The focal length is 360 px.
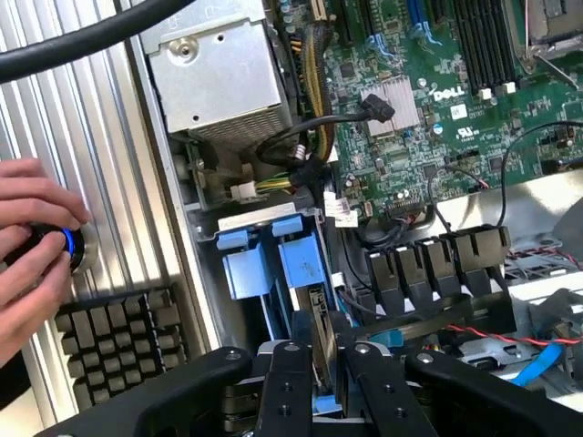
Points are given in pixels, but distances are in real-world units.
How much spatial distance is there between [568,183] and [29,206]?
0.47 metres

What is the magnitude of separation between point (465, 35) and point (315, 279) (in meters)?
0.27

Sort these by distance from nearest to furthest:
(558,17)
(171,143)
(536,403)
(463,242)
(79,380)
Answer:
(536,403) → (171,143) → (463,242) → (558,17) → (79,380)

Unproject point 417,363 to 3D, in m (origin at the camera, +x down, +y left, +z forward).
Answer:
(0.040, -0.036, 0.101)

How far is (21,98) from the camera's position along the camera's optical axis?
36.8 centimetres

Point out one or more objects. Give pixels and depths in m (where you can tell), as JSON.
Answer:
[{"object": "blue-lit ring", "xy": [68, 244]}, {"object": "silver metal cage", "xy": [214, 73], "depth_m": 0.186}, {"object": "black finned heat sink", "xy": [119, 342], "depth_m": 0.346}, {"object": "disk", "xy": [322, 323]}]

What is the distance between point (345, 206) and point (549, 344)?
151 mm

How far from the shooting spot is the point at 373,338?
162 mm

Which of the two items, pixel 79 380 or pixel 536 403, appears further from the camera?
pixel 79 380

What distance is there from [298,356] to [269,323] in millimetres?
130

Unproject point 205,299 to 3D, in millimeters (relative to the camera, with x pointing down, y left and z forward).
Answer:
(41, 46, 193)

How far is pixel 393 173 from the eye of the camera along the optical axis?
0.33 meters

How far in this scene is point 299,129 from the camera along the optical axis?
0.25m

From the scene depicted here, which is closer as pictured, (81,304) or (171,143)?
(171,143)

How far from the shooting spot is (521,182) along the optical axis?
12.73 inches

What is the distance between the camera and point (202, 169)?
0.22 metres

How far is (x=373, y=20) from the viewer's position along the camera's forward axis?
31.9 cm

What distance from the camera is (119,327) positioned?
0.35m
